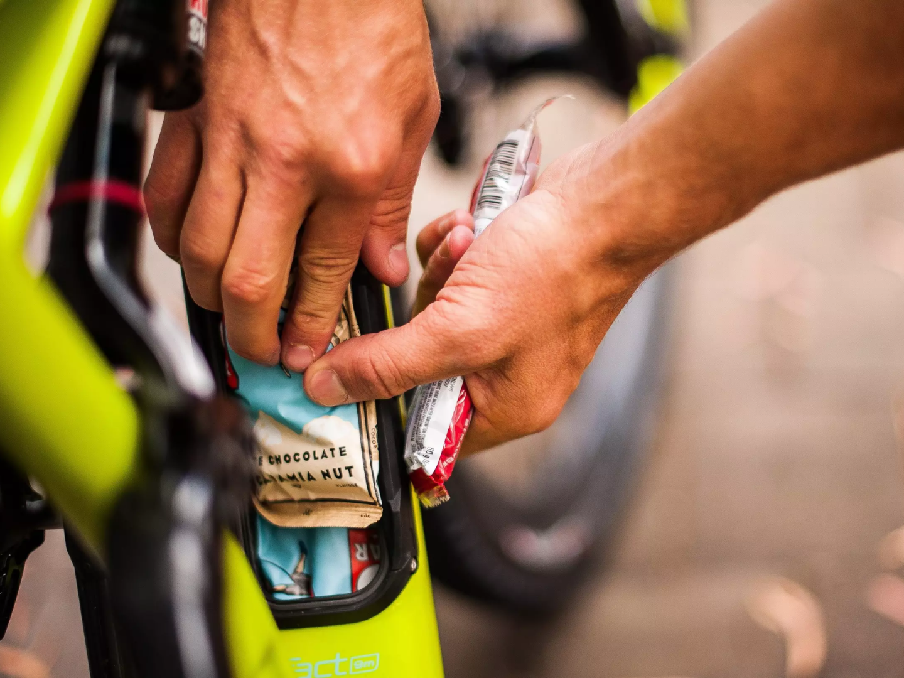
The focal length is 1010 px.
Operator: The food wrapper in compartment seen at (452, 396) is less than 20 cm from camera, true?
Robot: nope
Operator: Point (671, 167) is less than 70 cm from camera, true?
Robot: yep
Operator: Point (553, 275) is less than 50 cm from camera, true?
Robot: yep
Operator: Point (34, 382) is less than 13 cm from camera, true?
Robot: nope
Operator: Point (33, 403) is less than 10 cm from camera, true?
Robot: nope
